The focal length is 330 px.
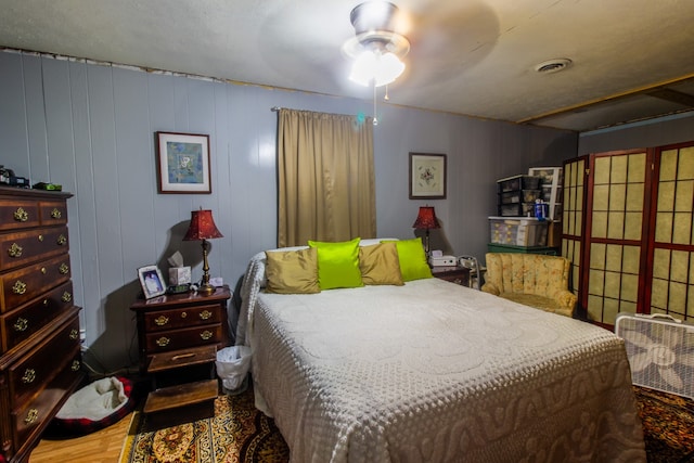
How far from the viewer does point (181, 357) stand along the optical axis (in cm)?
224

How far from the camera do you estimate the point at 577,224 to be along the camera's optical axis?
354cm

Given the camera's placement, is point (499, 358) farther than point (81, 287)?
No

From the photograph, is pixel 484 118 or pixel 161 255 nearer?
pixel 161 255

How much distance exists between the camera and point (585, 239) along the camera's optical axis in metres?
3.43

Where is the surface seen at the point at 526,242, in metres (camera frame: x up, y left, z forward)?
(-0.12, -2.04, 3.70)

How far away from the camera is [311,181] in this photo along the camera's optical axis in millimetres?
3012

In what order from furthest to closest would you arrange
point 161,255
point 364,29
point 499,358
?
1. point 161,255
2. point 364,29
3. point 499,358

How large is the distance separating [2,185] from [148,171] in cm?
92

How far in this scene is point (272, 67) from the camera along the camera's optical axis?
96.6 inches

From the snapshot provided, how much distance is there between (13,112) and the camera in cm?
215

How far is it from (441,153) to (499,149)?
0.90 metres

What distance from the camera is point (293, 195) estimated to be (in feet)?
9.64

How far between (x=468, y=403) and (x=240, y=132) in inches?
101

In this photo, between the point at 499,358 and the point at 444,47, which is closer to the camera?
the point at 499,358

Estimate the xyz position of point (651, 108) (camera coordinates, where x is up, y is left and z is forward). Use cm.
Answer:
(135, -336, 359)

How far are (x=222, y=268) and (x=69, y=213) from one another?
112cm

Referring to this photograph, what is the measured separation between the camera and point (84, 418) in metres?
1.92

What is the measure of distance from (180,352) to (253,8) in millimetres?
2210

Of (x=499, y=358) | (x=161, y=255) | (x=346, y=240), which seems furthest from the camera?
(x=346, y=240)

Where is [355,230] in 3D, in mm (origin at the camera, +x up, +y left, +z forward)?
(11, -81, 3230)

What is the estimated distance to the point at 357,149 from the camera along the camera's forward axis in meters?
3.21

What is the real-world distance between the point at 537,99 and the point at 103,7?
11.8 feet
